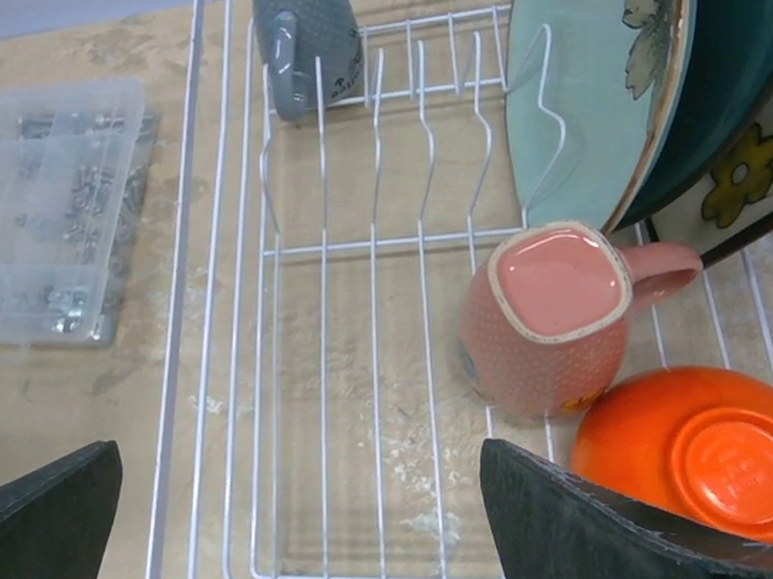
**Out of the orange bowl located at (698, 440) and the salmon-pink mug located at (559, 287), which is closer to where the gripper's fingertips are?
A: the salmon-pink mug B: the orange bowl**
A

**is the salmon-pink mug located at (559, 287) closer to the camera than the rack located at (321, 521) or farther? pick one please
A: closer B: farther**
A

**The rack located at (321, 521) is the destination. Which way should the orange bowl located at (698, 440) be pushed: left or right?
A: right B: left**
B

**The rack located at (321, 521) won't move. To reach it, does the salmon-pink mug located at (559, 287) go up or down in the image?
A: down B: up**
A

